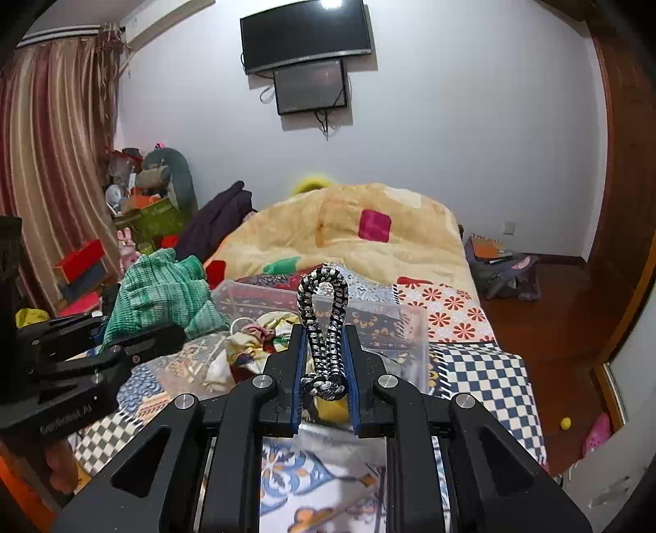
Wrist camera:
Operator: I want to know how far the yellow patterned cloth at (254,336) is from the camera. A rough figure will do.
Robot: Approx. 23 centimetres.
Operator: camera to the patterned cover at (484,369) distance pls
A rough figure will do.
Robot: Approx. 25 centimetres.
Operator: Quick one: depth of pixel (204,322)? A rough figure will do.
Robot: Approx. 17 centimetres.
